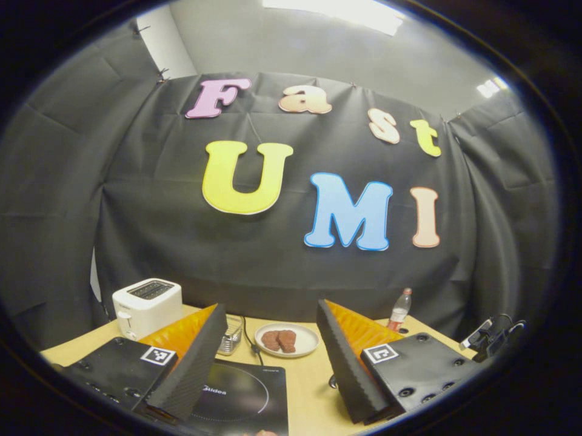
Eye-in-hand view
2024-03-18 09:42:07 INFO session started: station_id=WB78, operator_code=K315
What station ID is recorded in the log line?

WB78

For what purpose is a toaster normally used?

Toasting slices of bread.

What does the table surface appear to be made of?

It appears to be wood.

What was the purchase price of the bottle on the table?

The photo cannot show that.

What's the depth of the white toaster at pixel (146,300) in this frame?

335 mm

